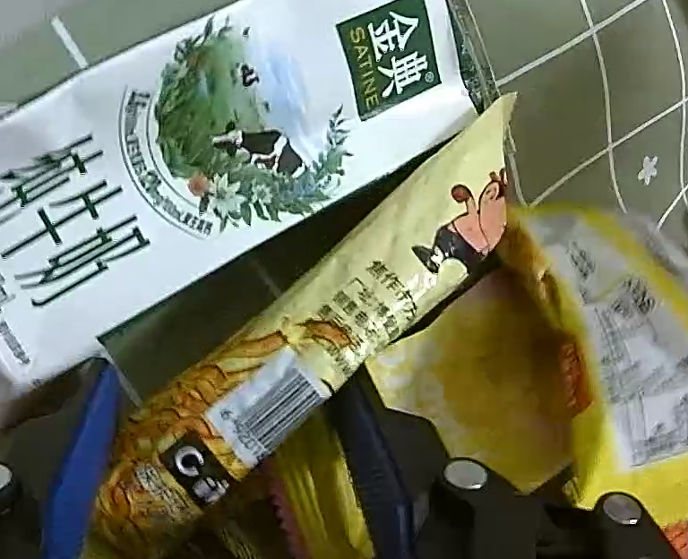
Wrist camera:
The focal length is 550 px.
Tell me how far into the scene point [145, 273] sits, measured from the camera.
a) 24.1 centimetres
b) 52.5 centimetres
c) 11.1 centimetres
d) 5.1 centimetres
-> c)
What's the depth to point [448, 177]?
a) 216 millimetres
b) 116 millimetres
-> b)
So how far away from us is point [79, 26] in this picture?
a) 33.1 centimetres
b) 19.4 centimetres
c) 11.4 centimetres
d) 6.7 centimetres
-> c)
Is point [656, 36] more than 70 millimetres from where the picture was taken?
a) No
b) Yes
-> b)
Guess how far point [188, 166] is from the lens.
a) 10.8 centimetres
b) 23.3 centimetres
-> a)
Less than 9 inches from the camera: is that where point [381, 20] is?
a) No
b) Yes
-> b)
